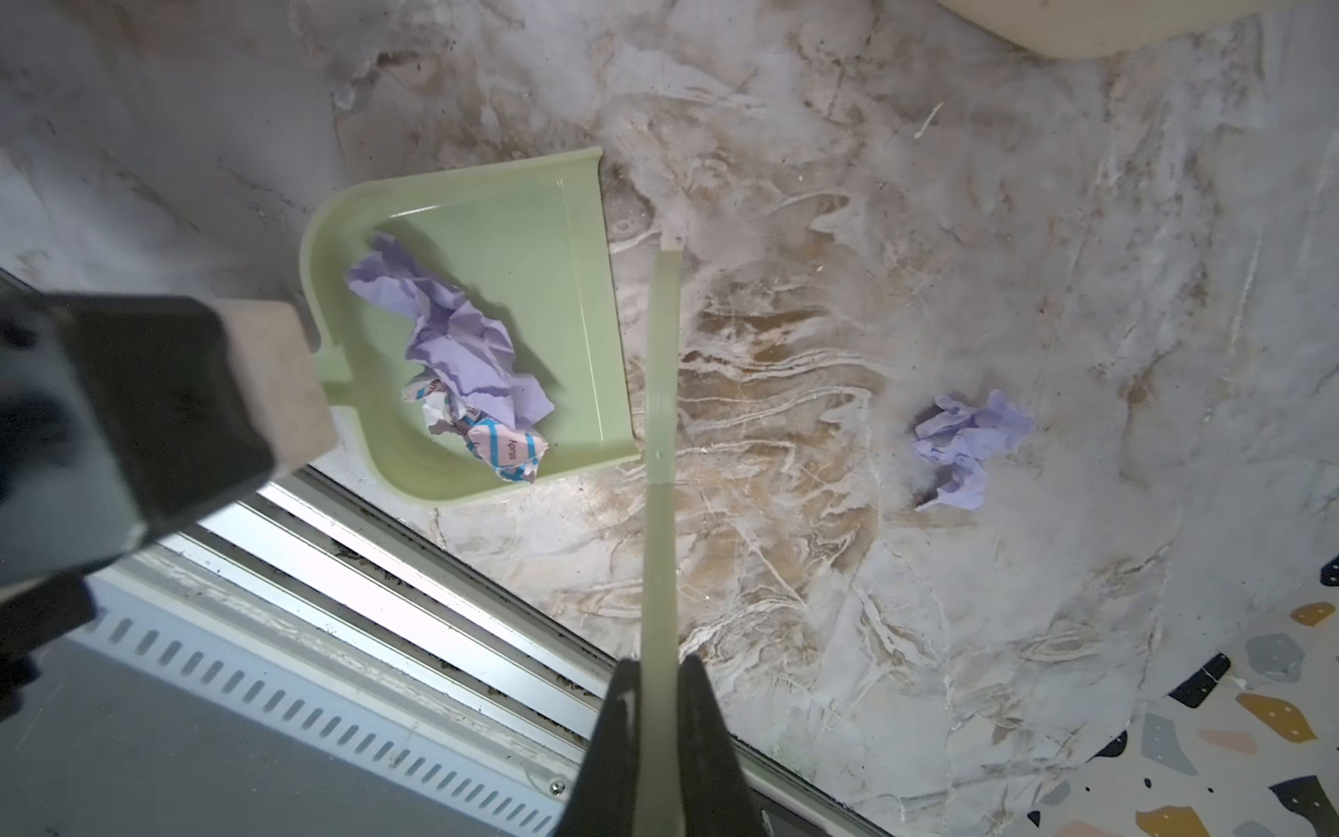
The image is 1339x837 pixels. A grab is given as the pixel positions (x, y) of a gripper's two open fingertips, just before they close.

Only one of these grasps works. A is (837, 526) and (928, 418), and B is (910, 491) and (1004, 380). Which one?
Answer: B

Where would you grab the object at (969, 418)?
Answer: [[906, 479], [1020, 392]]

